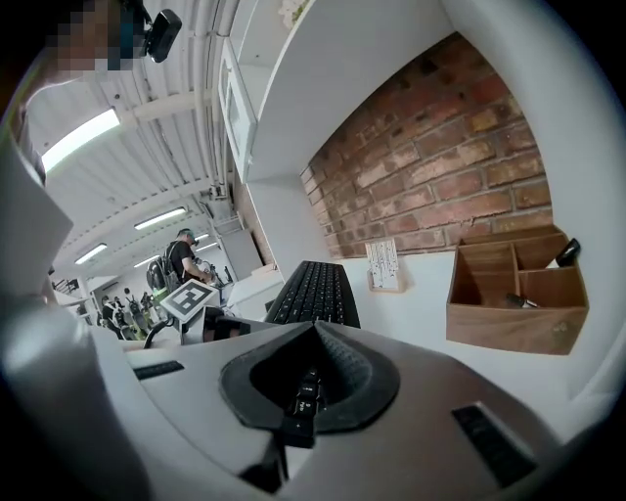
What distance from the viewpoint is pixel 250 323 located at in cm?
15.8

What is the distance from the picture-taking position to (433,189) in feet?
0.978

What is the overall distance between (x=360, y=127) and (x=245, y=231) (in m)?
2.515

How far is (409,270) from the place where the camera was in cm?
35.3

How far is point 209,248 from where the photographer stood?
13.502 ft

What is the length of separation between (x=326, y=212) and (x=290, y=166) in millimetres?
268

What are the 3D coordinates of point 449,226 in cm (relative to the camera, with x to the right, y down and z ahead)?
(34.4, -5.9, 29.7)

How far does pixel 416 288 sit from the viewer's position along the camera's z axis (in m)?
0.332

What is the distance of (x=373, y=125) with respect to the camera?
1.141ft

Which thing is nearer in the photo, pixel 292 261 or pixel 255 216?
pixel 292 261

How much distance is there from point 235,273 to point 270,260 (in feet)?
2.320

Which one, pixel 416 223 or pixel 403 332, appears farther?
pixel 416 223

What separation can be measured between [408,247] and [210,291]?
1.650 feet

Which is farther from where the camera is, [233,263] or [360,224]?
[233,263]

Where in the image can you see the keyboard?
(313, 293)

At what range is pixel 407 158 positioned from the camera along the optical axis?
0.319 metres

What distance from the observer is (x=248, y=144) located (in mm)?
326

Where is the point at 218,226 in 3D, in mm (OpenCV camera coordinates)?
(-2125, -512, 2941)
